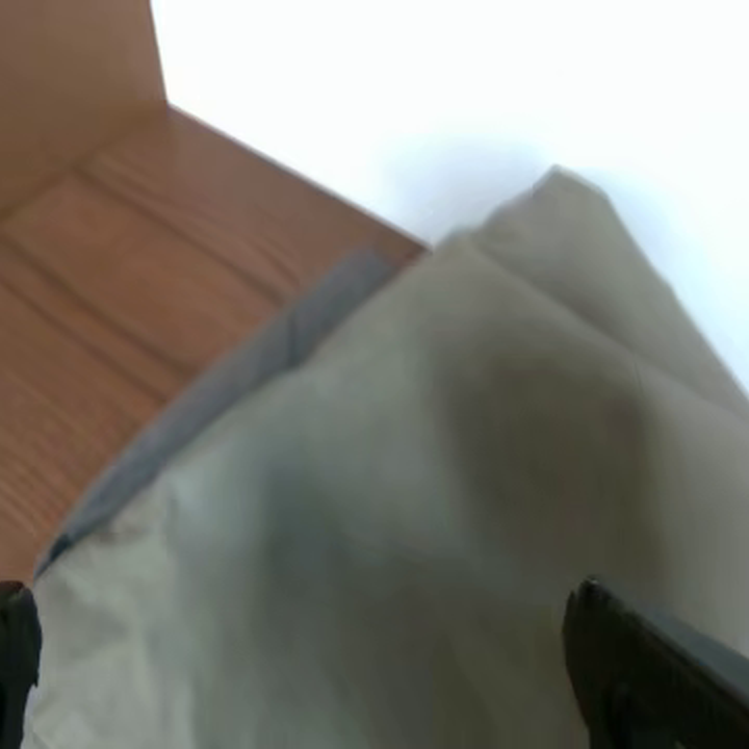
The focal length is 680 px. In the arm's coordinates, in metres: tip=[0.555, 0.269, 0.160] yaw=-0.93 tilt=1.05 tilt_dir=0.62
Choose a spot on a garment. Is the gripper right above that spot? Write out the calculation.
Garment: at (510, 446)
Spot straight below the gripper: (280, 731)
Gap right in the image: about 0.079 m
Gap up in the image: about 0.089 m
Image right, in the arm's axes = (cos(yaw), sin(yaw)) = (cos(-0.93), sin(-0.93)) = (0.598, -0.802)
Image up, in the arm's axes = (-sin(yaw), cos(yaw)) = (0.802, 0.598)
Move = gap right * image right + gap up * image up = 0.079 * (0.598, -0.802) + 0.089 * (0.802, 0.598) = (0.119, -0.010) m
Goal = tip + move = (0.555, 0.269) + (0.119, -0.010) = (0.674, 0.259) m
Distance to move = sqrt(0.119^2 + (-0.010)^2) = 0.119 m
Lined up (within 0.02 m)? 0.119 >= 0.02, so no
